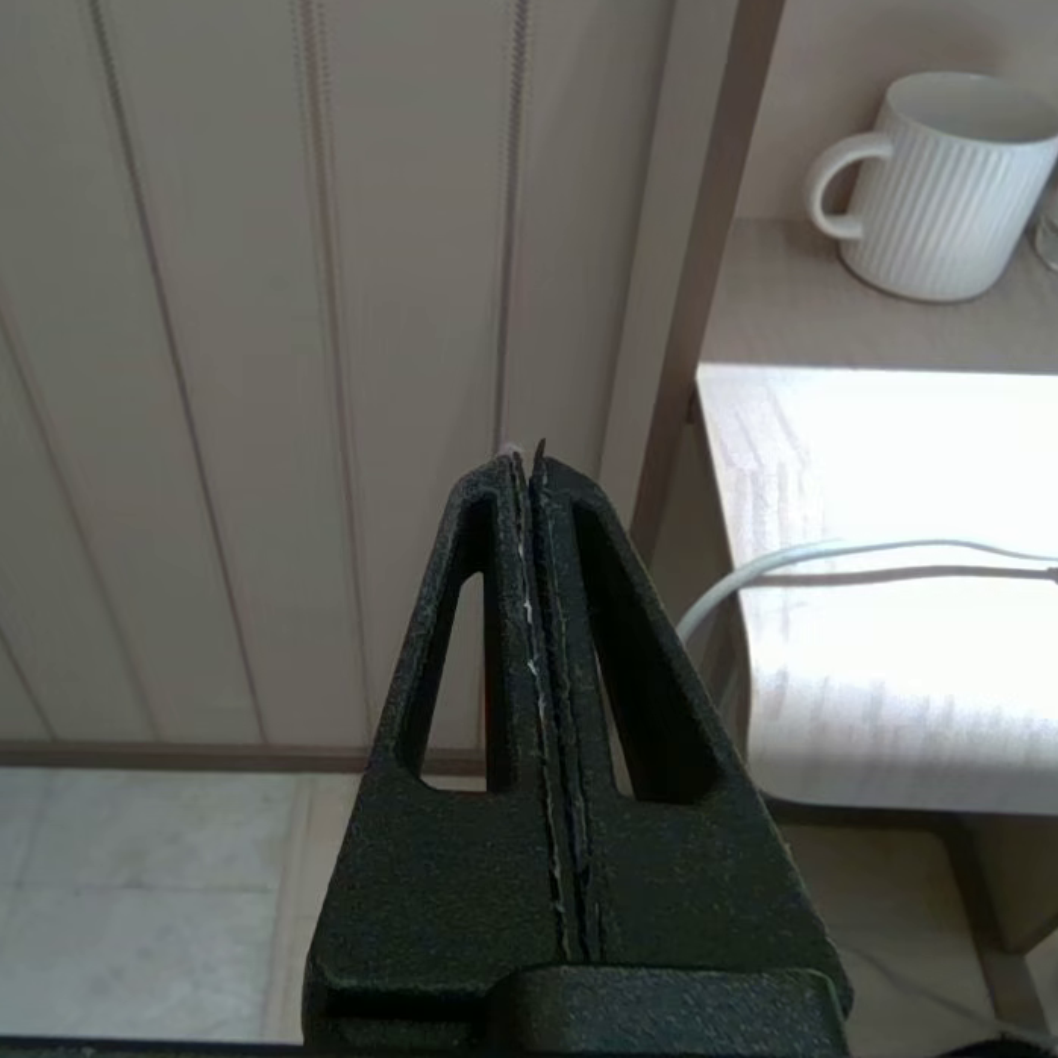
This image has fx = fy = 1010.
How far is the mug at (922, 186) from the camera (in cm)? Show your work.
Physical size ≈ 13.2 cm
Endpoints: (876, 285), (975, 75)
Apparent size = √((975 - 876)² + (285 - 75)²) = 232 px
Depth = focal length · physical size / apparent size = 1010 · 13.2 / 232 = 57.5 cm
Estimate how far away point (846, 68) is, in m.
0.605
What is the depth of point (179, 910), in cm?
114.9
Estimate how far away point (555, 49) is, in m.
0.631
